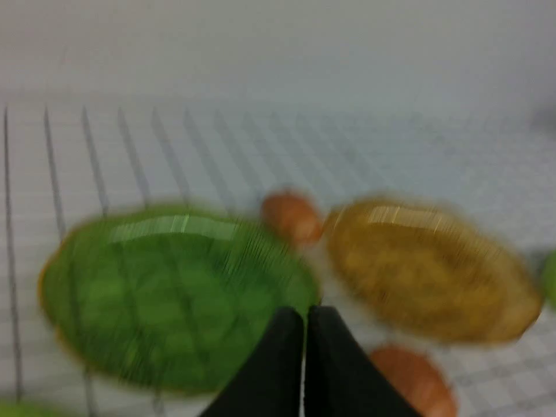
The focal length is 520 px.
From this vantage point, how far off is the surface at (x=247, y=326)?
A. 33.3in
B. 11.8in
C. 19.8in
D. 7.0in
C
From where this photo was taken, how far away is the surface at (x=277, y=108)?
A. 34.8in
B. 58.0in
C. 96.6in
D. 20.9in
A
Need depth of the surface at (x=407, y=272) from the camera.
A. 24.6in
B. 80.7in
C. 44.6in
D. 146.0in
A
